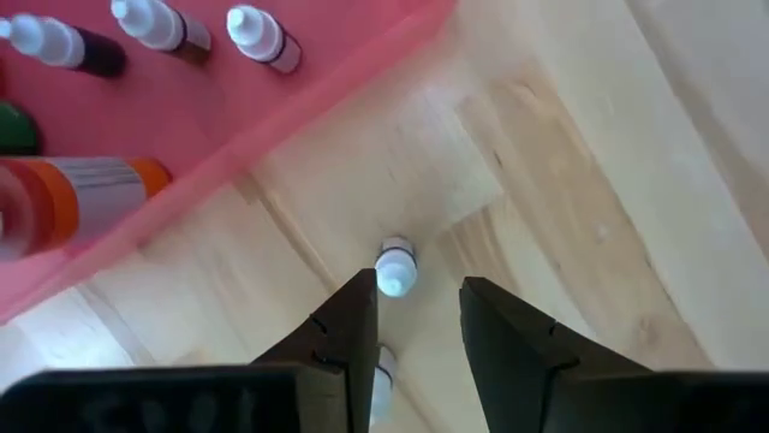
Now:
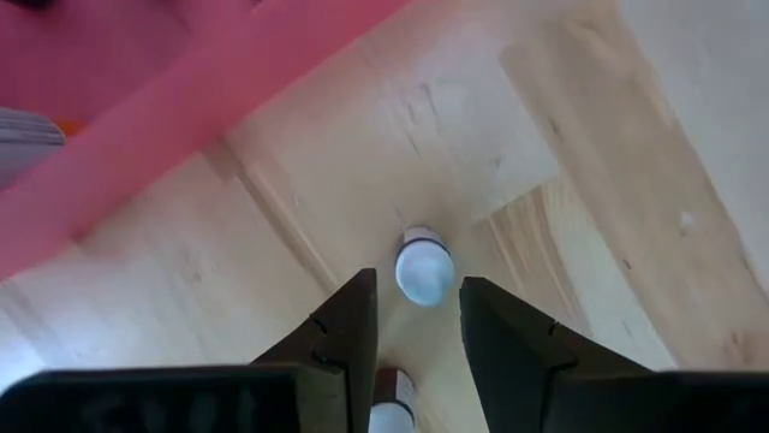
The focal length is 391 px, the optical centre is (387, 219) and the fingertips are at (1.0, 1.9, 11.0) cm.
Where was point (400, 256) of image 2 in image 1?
[379, 260]
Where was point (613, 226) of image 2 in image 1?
[545, 236]
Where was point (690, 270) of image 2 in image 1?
[606, 269]
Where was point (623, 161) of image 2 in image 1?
[551, 186]
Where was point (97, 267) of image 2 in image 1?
[154, 268]
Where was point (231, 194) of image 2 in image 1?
[254, 212]
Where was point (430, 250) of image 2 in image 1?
[401, 256]
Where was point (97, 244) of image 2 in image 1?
[154, 251]
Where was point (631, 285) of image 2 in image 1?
[561, 281]
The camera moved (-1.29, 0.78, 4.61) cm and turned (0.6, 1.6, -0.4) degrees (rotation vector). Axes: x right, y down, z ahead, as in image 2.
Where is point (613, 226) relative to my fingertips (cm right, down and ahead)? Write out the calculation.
Same point in image 1: (545, 236)
Lens distortion: small
Corrected for the turn = (545, 236) rotated by (-0.6, -1.6, 0.4) degrees = (532, 241)
Disparity in x = 532 − 613 = -81 px
Pixels from centre = 532 − 387 = 145 px
Depth = (focal length × move right − pixels from centre × move ahead) / disparity = (391 × (-1.29) − 145 × 4.61) / (-81) = (-504.39 − 668.45) / (-81) = -1172.84 / (-81) = 14.5 cm
Right of the camera = (x − centre x) × depth / focal length = (613 − 387) × 14.5 / 391 = 8.4 cm
Down from the camera = (y − centre y) × depth / focal length = (226 − 219) × 14.5 / 391 = 0.3 cm
Offset = (right, down, depth) − fingertips = (8.4, 0.3, 14.5) − (1.0, 1.9, 11.0) = (7.4, -1.6, 3.5) cm
Between the fingers? no
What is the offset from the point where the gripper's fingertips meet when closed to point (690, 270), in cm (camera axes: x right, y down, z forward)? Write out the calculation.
Same point in image 1: (606, 269)
Lens distortion: small
Corrected for the turn = (606, 269) rotated by (-0.6, -1.6, 0.4) degrees = (592, 274)
Disparity in x = 592 − 690 = -98 px
Pixels from centre = 592 − 387 = 205 px
Depth = (focal length × move right − pixels from centre × move ahead) / disparity = (391 × (-1.29) − 205 × 4.61) / (-98) = (-504.39 − 945.05) / (-98) = -1449.44 / (-98) = 14.8 cm
Right of the camera = (x − centre x) × depth / focal length = (690 − 387) × 14.8 / 391 = 11.5 cm
Down from the camera = (y − centre y) × depth / focal length = (270 − 219) × 14.8 / 391 = 1.9 cm
Offset = (right, down, depth) − fingertips = (11.5, 1.9, 14.8) − (1.0, 1.9, 11.0) = (10.5, 0.0, 3.8) cm
Between the fingers? no
